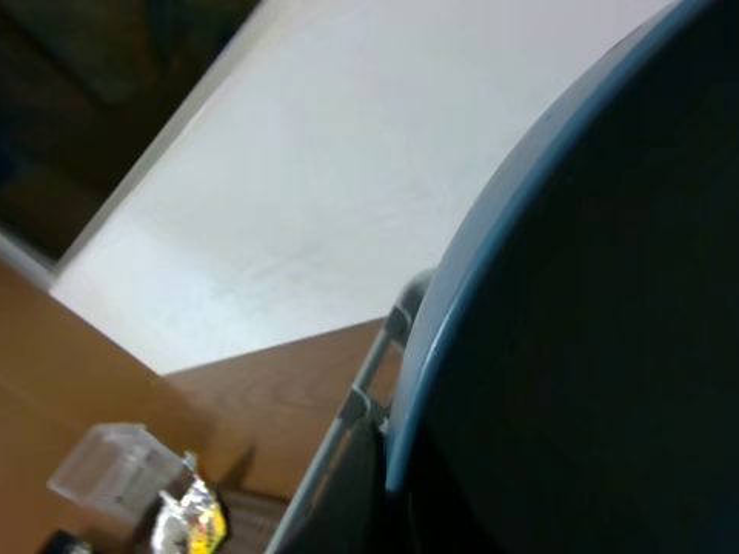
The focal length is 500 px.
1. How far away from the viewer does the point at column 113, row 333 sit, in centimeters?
126.7 centimeters
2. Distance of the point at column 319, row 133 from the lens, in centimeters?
51.6 centimeters
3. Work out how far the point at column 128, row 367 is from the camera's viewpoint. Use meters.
1.335 meters
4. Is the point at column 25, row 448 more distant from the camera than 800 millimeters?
Yep
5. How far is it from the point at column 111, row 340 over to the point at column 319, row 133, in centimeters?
106.8 centimeters
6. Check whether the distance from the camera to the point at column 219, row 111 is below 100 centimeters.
Yep
